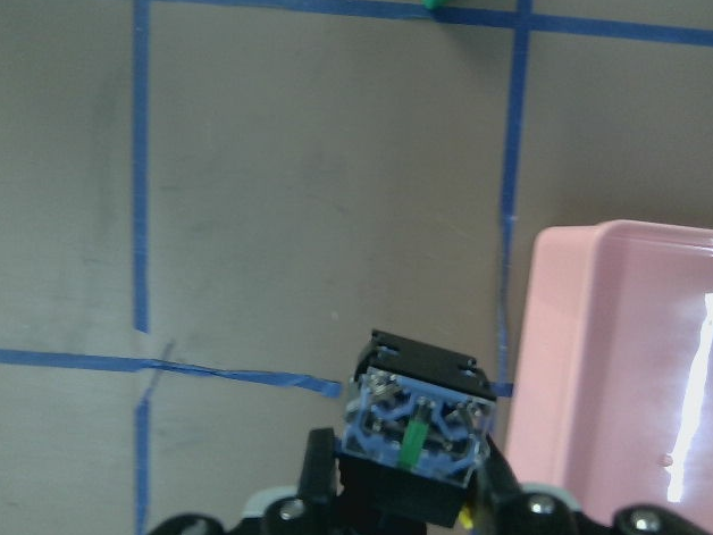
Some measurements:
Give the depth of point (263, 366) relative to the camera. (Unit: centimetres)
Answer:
35.5 cm
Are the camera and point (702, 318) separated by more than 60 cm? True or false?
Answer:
False
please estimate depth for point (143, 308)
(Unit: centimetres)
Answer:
35.0 cm
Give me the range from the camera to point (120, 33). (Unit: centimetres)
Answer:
32.5 cm
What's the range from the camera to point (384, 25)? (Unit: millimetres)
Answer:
325 mm
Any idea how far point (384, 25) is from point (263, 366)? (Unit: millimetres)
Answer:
232 mm
